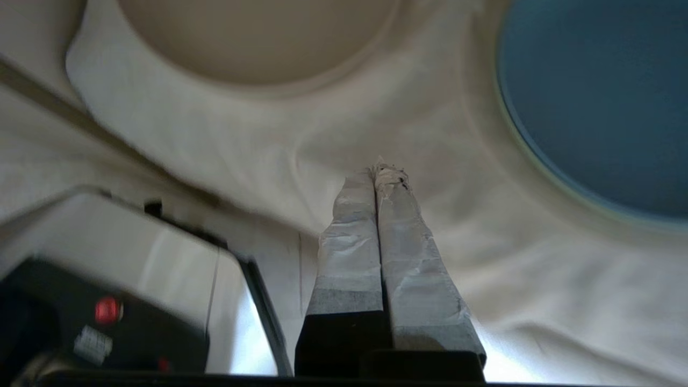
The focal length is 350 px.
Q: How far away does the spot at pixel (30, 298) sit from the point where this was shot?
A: 17 inches.
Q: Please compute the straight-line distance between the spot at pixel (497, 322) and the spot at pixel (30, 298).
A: 22 inches.
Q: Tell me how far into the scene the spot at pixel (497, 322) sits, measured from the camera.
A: 14 inches.
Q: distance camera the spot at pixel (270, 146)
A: 10 inches.
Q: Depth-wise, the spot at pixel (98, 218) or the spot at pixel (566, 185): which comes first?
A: The spot at pixel (566, 185).
